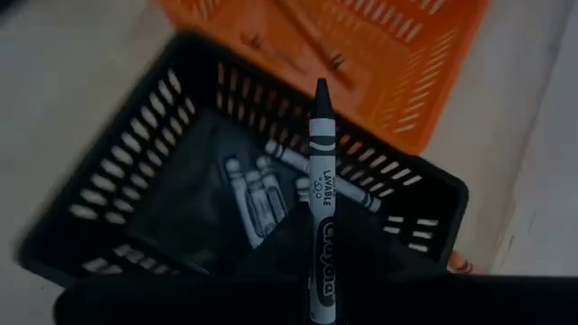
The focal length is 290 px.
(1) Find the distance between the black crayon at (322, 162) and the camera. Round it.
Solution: Approximately 0.09 m.
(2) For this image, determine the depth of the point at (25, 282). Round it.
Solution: 0.14 m from the camera.
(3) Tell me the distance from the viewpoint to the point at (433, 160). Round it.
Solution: About 0.20 m from the camera.
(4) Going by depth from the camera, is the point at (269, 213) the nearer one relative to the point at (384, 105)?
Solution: Yes
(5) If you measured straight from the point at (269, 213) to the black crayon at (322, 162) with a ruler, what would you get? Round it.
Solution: Around 0.08 m, point to point.
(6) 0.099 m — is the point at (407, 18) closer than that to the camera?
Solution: No
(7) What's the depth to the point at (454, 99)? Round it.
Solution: About 0.21 m.
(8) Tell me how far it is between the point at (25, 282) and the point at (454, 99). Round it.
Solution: The distance is about 0.28 m.
